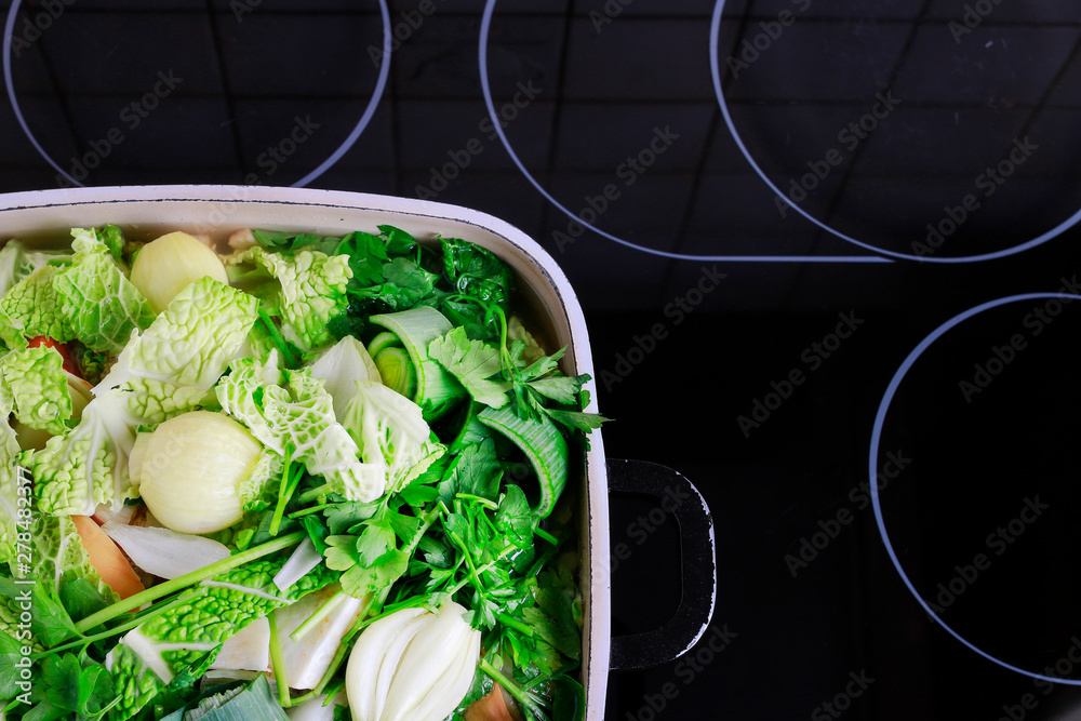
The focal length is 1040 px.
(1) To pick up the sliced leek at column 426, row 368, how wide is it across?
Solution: 3.5 centimetres
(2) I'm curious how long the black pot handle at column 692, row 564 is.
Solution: 8.1 centimetres
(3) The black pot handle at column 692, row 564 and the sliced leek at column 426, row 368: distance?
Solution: 13.9 centimetres
